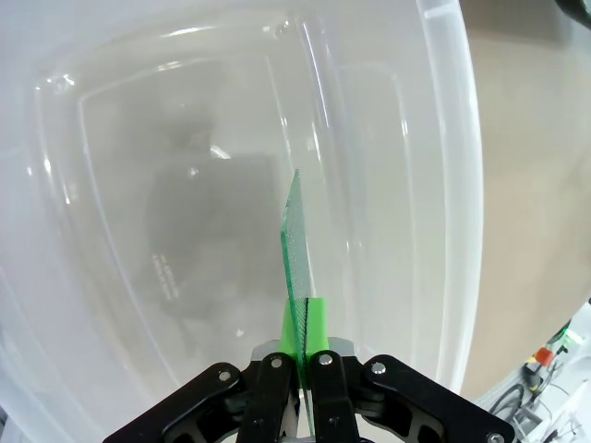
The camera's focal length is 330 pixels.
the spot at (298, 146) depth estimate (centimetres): 20.1
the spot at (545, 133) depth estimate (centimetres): 28.2
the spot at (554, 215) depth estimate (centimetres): 32.5
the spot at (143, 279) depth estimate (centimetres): 19.1
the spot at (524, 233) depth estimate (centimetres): 30.8
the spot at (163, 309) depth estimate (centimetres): 20.1
